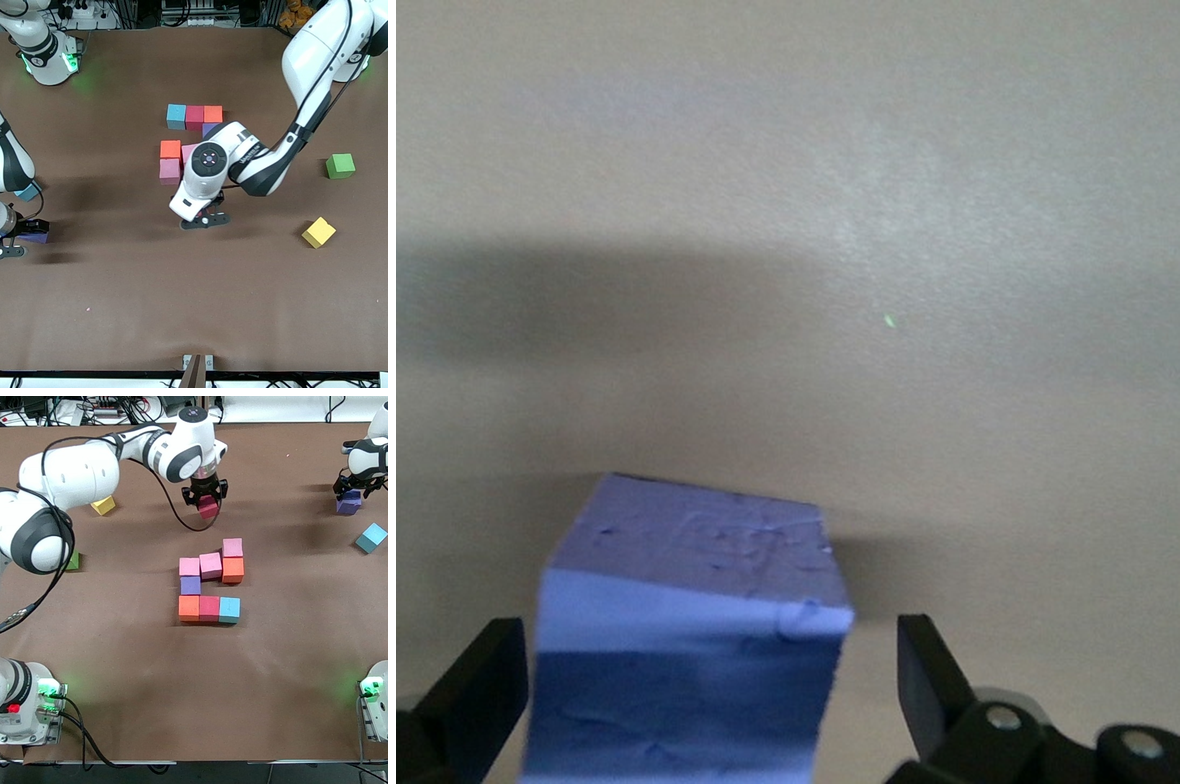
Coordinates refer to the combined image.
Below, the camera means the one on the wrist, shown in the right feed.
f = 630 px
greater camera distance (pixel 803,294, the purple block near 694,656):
pixel 803,294
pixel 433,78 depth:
15.0 cm
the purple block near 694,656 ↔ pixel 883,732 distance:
10.2 cm
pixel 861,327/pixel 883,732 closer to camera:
pixel 861,327
